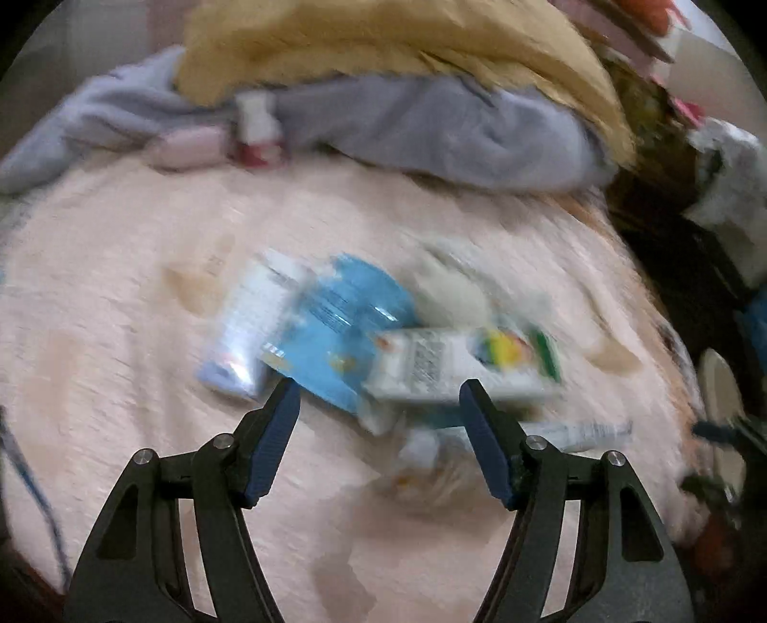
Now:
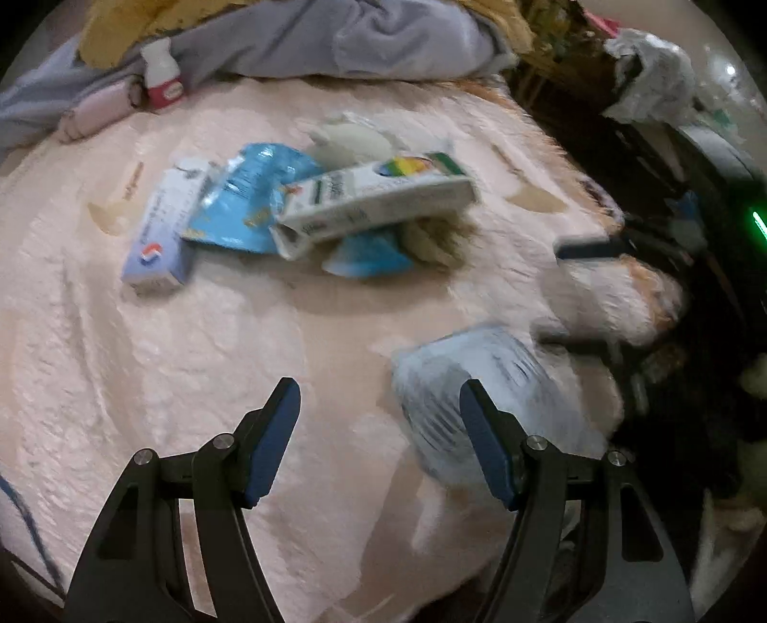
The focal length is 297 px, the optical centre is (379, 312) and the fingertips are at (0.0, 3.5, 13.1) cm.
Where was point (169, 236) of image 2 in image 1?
[251, 353]
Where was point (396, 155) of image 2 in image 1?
[494, 326]
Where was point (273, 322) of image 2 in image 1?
[346, 476]
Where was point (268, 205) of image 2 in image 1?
[357, 355]
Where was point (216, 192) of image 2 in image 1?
[305, 311]
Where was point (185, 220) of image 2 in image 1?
[269, 338]
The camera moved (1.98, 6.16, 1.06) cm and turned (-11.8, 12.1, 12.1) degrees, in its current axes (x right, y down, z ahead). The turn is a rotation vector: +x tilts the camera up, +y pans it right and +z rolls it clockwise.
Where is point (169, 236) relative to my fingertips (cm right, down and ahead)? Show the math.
Match in image 1: (251, 353)
Lens distortion: too large to triangulate
Depth by eye ≈ 15.3 cm
Right of the camera ≈ -13.7 cm
Down from the camera ≈ -5.0 cm
Offset = (right, down, depth) - fingertips = (-13.7, -5.0, 15.3) - (0.0, 3.5, 13.1) = (-13.7, -8.5, 2.2) cm
Between the fingers? no
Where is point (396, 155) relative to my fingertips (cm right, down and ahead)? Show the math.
Match in image 1: (494, 326)
Lens distortion: too large to triangulate
Depth by eye ≈ 18.6 cm
Right of the camera ≈ 1.2 cm
Down from the camera ≈ -11.0 cm
Offset = (right, down, depth) - fingertips = (1.2, -11.0, 18.6) - (0.0, 3.5, 13.1) = (1.2, -14.5, 5.5) cm
Between the fingers? no
